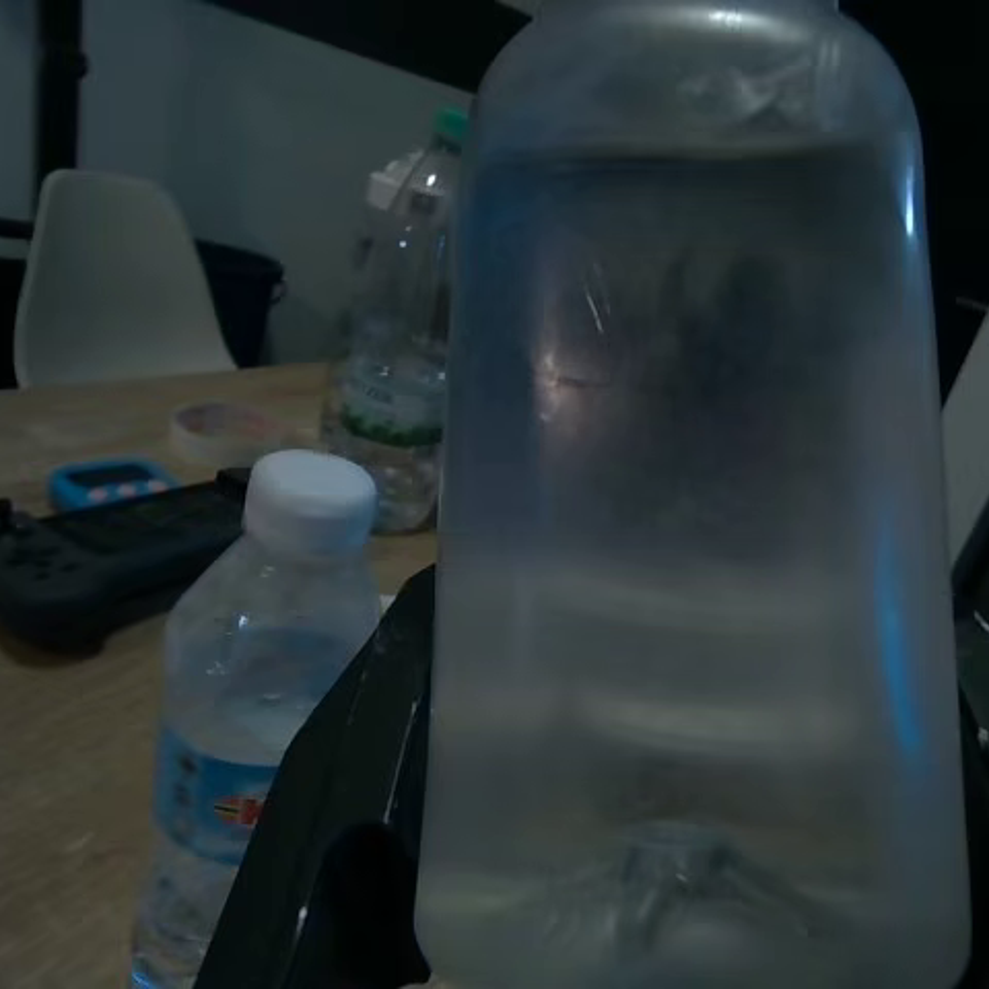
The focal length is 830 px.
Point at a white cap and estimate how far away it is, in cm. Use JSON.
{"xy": [310, 505], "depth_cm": 19.2}
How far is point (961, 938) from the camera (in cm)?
6.3
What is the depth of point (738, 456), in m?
0.066
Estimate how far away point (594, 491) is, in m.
0.067
